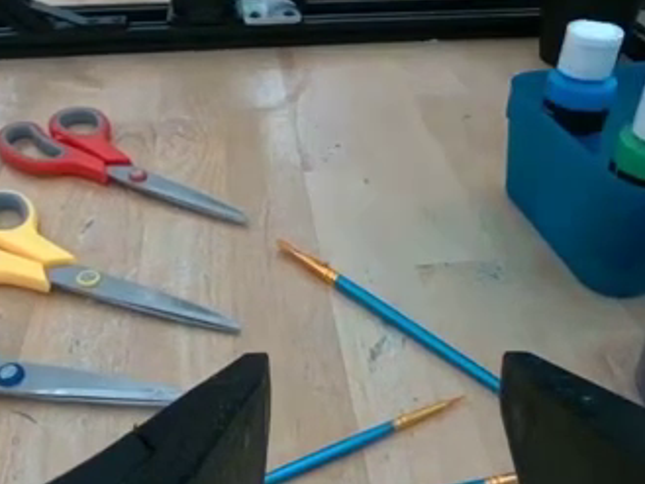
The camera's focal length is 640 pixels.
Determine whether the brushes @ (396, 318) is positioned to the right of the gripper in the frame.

yes

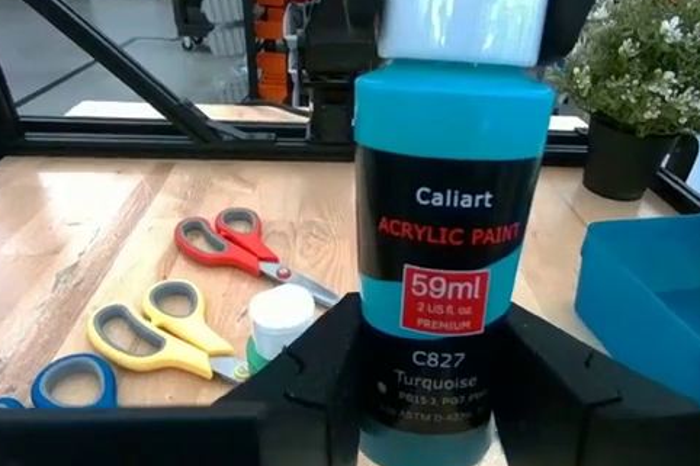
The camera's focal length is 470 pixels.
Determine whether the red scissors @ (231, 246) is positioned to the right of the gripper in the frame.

no

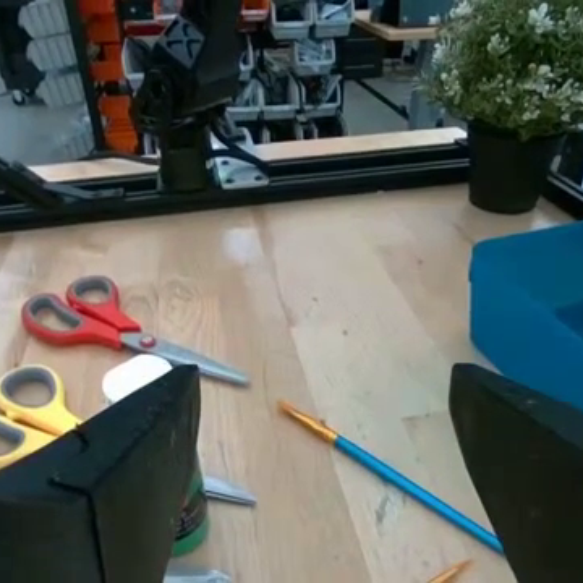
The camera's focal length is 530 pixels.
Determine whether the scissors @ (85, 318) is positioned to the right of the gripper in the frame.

no

